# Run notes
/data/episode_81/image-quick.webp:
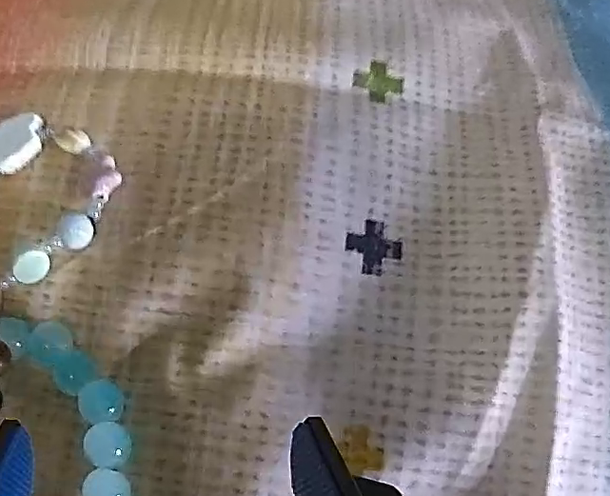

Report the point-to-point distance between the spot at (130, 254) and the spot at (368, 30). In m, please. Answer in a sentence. They're about 0.113 m apart.
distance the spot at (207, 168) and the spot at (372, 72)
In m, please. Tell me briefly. Roughly 0.065 m in a straight line.
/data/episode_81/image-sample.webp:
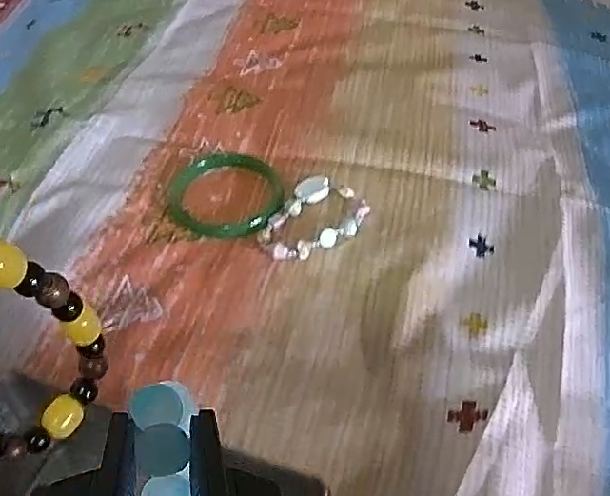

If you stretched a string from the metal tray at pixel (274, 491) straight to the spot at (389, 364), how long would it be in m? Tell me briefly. About 0.204 m apart.
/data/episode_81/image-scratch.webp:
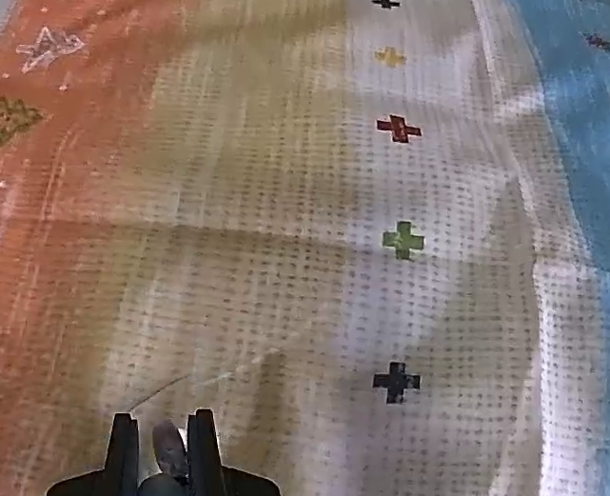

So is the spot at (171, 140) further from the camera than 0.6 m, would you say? no
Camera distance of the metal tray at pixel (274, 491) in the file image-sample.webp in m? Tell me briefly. Roughly 0.094 m.
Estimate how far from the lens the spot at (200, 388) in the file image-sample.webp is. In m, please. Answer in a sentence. It's about 0.279 m away.
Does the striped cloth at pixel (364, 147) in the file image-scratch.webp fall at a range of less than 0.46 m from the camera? yes
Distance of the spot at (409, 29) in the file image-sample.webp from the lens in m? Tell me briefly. Depth: 0.526 m.
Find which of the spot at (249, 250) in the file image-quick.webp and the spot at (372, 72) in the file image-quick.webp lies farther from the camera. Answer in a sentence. The spot at (372, 72) in the file image-quick.webp is more distant.
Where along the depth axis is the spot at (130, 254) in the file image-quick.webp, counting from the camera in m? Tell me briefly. About 0.151 m from the camera.
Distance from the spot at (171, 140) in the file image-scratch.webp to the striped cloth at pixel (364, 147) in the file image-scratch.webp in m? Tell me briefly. Roughly 0.085 m.
